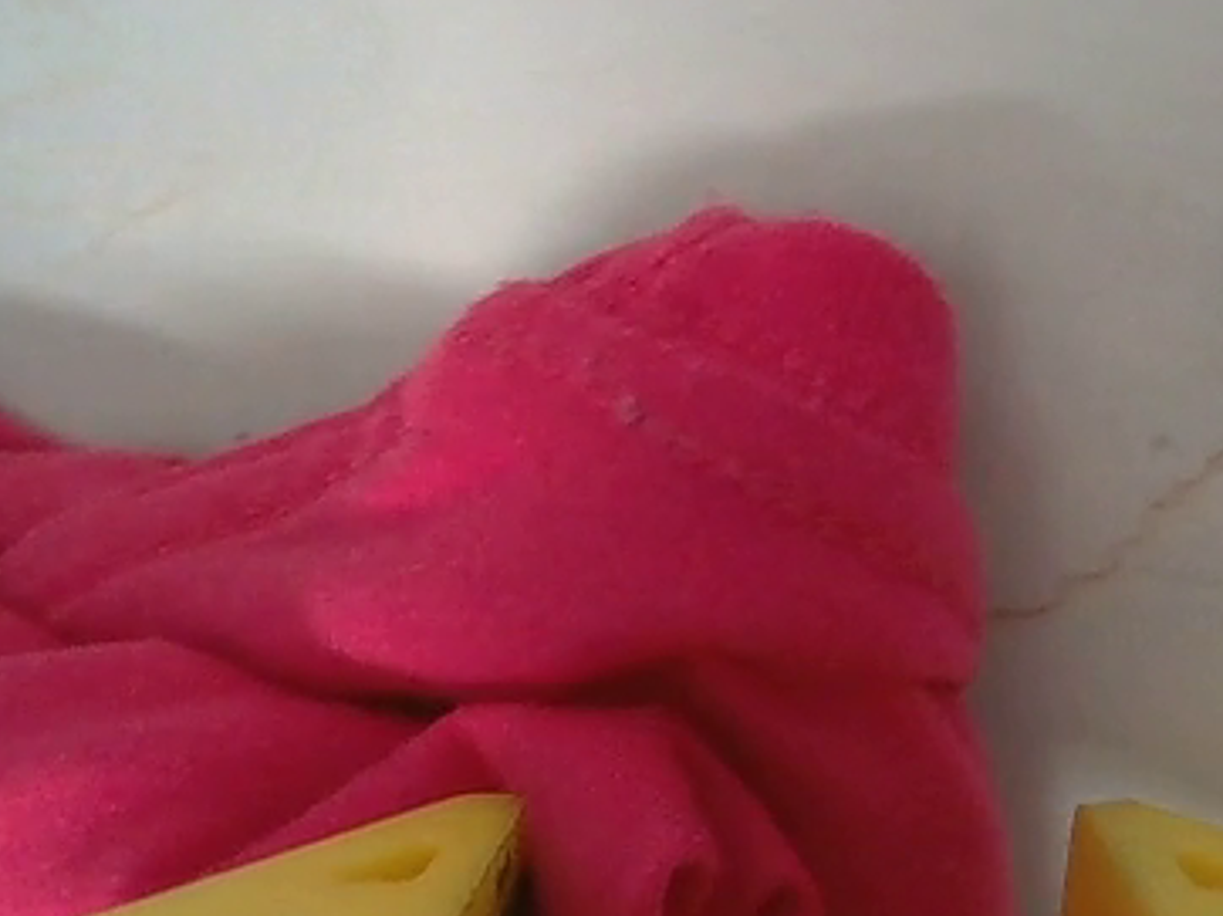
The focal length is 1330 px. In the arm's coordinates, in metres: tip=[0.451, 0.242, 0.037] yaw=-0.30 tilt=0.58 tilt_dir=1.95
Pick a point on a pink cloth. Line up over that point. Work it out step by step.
Pink cloth: at (636, 569)
Spot straight below the gripper: (810, 860)
Gap right in the image ≈ -0.010 m
Gap up in the image ≈ 0.021 m
Image right, in the arm's axes = (cos(yaw), sin(yaw)) = (cos(-0.30), sin(-0.30)) = (0.955, -0.296)
Image up, in the arm's axes = (-sin(yaw), cos(yaw)) = (0.296, 0.955)
Move = gap right × image right + gap up × image up = -0.010 × (0.955, -0.296) + 0.021 × (0.296, 0.955) = (-0.003, 0.023) m
New position = tip + move = (0.451, 0.242) + (-0.003, 0.023) = (0.448, 0.265) m
Distance to move = √((-0.003)² + 0.023²) = 0.023 m
Lined up before the move (within 0.02 m)? 0.023 ≥ 0.02, so no
